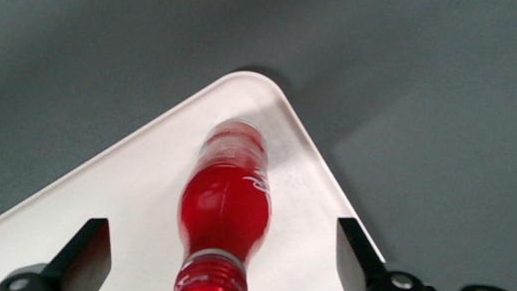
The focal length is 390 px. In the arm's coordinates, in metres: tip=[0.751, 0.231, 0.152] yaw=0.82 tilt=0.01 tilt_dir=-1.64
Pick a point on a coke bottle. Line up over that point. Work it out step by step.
Coke bottle: at (223, 219)
Spot straight below the gripper: (224, 194)
Offset right in the picture: about 0.000 m
Offset up in the picture: about -0.008 m
Picture right, in the arm's axes = (cos(yaw), sin(yaw)) = (cos(0.82), sin(0.82)) = (0.682, 0.731)
Picture up, in the arm's axes = (-sin(yaw), cos(yaw)) = (-0.731, 0.682)
Move = offset right * picture right + offset up * picture up = 0.000 * (0.682, 0.731) + (-0.008) * (-0.731, 0.682) = (0.006, -0.005) m
Target = tip + move = (0.751, 0.231) + (0.006, -0.005) = (0.757, 0.226) m
Distance to move = sqrt(0.006^2 + (-0.005)^2) = 0.008 m
Lined up already (within 0.02 m)? 0.008 < 0.02, so yes
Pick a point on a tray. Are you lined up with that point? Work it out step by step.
Tray: at (141, 233)
Spot straight below the gripper: (224, 194)
Offset right in the picture: about -0.081 m
Offset up in the picture: about -0.086 m
Picture right, in the arm's axes = (cos(yaw), sin(yaw)) = (cos(0.82), sin(0.82)) = (0.682, 0.731)
Picture up, in the arm's axes = (-sin(yaw), cos(yaw)) = (-0.731, 0.682)
Move = offset right * picture right + offset up * picture up = -0.081 * (0.682, 0.731) + (-0.086) * (-0.731, 0.682) = (0.008, -0.118) m
Target = tip + move = (0.751, 0.231) + (0.008, -0.118) = (0.759, 0.113) m
Distance to move = sqrt(0.008^2 + (-0.118)^2) = 0.118 m
Lined up (within 0.02 m)? 0.118 >= 0.02, so no
